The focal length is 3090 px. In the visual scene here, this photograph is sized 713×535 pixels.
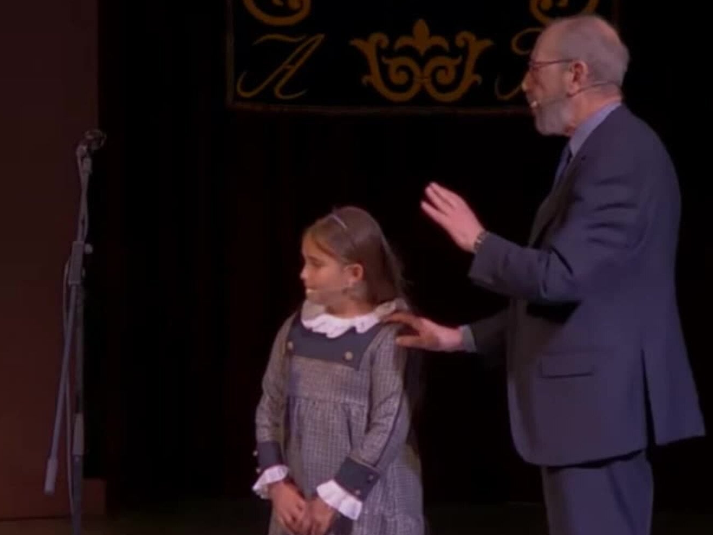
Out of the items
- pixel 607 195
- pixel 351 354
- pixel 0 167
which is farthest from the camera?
pixel 0 167

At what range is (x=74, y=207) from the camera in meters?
10.1

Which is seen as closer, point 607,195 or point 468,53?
point 607,195

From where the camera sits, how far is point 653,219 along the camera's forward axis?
5.13 meters

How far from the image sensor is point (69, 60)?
1005 centimetres

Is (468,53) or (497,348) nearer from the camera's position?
(497,348)

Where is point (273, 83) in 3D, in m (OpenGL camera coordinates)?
(-0.28, 0.62, -10.34)

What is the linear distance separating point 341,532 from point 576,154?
43.0 inches

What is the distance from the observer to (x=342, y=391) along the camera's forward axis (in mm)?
6008

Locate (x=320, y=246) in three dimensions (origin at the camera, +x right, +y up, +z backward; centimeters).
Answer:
(-7, 4, -607)

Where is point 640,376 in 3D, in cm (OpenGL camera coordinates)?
(47, -18, -517)

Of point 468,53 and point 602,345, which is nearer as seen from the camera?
point 602,345

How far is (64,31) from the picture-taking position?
1004cm

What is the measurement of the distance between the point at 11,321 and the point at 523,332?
4.98 m

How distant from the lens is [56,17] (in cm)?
1003

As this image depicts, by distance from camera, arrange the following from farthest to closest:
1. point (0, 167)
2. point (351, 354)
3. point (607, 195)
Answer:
point (0, 167), point (351, 354), point (607, 195)

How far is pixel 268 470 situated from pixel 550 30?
3.91 ft

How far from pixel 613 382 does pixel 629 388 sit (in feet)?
0.13

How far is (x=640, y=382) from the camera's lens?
5175 millimetres

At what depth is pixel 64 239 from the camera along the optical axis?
398 inches

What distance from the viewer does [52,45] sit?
32.9 feet

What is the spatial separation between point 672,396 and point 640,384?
8 cm

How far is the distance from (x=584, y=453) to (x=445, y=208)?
48 cm
